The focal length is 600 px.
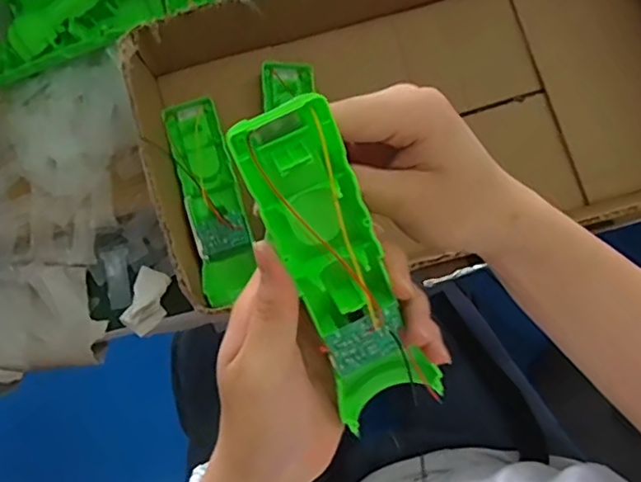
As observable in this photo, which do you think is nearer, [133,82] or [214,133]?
[133,82]

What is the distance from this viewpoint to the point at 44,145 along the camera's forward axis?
1.624 feet

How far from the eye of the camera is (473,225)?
0.918ft

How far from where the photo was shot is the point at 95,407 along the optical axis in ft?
4.170

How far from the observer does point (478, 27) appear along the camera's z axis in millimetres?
487

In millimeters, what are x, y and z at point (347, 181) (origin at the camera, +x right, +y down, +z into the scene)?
(11, -25, 247)

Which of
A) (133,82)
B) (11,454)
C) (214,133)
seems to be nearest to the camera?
(133,82)

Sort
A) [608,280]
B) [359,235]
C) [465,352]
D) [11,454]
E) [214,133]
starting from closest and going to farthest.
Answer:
[359,235] < [608,280] < [214,133] < [465,352] < [11,454]

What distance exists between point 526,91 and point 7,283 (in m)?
0.447

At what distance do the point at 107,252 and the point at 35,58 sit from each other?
0.580 ft

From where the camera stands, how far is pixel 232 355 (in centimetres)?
26.1

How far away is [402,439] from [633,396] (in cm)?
27.7

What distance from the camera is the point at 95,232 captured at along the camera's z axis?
1.591 ft

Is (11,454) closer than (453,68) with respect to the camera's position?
No

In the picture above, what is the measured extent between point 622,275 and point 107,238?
0.375 metres

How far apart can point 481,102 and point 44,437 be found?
1133 mm

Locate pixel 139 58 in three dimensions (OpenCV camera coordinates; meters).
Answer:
(-0.138, -0.140, 0.456)

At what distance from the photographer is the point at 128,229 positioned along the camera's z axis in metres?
0.487

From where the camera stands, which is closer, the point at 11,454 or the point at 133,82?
the point at 133,82

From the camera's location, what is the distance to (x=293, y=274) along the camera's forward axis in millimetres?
255

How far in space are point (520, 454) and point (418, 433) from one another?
0.107 metres

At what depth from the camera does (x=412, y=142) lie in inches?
10.26

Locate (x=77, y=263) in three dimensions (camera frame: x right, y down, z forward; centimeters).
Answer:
(-19.7, 1.8, 48.2)
